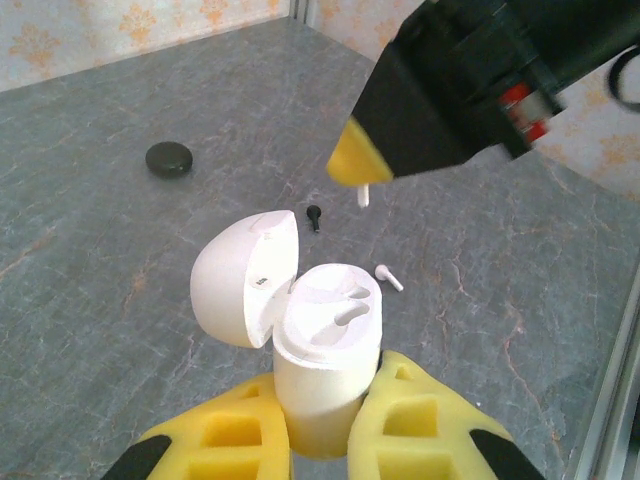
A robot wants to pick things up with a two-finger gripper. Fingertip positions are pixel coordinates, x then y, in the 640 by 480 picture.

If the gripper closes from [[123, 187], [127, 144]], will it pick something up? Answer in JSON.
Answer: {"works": false, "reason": "misses"}

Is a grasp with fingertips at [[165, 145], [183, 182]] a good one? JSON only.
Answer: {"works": true}

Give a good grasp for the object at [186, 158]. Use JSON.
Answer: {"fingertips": [[136, 167], [201, 162]]}

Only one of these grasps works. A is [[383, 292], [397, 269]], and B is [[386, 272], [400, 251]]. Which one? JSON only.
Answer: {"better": "A", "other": "finger_hits_object"}

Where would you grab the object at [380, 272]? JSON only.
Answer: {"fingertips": [[381, 290], [396, 269]]}

